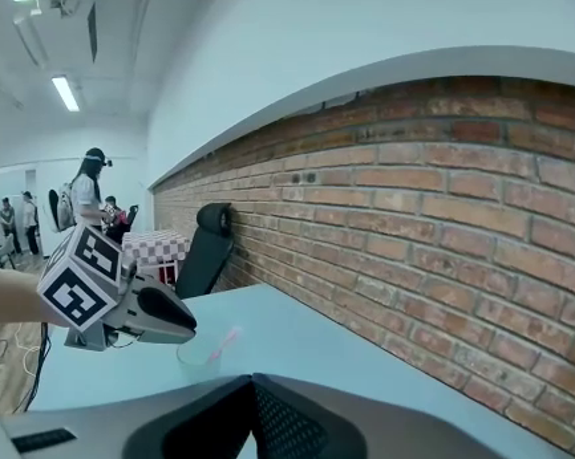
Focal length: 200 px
The toothbrush at [227, 340] — depth?
(a) 881 mm
(b) 222 mm
(c) 442 mm
(d) 1756 mm
c
The spot at pixel [165, 263]: more than 3000 mm from the lens or not?
(a) No
(b) Yes
a
Is the spot at pixel [300, 336] or the spot at pixel [124, 358] the nearer one?
(a) the spot at pixel [124, 358]
(b) the spot at pixel [300, 336]
a
